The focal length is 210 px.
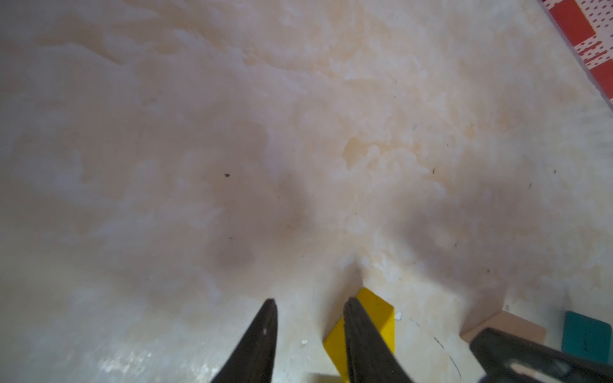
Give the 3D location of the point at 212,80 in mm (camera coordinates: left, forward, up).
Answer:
(50, 111, 52)

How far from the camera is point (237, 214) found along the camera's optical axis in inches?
4.48

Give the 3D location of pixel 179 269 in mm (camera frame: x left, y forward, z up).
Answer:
(63, 104, -36)

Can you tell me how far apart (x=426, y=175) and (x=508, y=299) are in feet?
0.466

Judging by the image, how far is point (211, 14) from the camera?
0.111 m

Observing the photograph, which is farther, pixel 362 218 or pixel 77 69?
pixel 362 218

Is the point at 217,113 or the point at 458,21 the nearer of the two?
the point at 217,113

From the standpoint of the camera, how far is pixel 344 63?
0.454ft

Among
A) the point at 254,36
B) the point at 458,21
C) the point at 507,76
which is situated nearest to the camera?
the point at 254,36

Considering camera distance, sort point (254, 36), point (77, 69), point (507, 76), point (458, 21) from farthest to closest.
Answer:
point (507, 76) → point (458, 21) → point (254, 36) → point (77, 69)

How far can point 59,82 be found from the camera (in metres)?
0.090

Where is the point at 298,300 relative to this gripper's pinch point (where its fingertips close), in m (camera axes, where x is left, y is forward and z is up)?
(0.007, 0.029, -0.010)

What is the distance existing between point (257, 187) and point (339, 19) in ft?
0.372

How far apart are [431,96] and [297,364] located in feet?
0.635

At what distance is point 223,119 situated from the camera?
112 mm

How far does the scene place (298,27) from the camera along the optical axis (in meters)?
0.128

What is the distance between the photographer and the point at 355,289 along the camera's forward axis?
0.453 ft

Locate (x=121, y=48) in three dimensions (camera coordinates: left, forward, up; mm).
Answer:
(86, 97, 59)

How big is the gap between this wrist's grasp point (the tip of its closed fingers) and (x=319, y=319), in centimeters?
4.1

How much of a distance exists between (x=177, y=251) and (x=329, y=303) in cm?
8.9

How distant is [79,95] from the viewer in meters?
0.092

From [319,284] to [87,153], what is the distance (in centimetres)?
12.8

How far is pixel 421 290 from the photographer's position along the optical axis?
158 millimetres

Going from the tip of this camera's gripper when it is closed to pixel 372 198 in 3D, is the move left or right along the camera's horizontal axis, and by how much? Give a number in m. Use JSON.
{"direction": "right", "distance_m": 0.042}

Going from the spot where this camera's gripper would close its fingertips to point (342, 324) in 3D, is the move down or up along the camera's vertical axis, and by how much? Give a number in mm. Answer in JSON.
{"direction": "down", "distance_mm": 25}

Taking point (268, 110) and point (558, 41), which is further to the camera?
point (558, 41)

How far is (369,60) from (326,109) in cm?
4.8
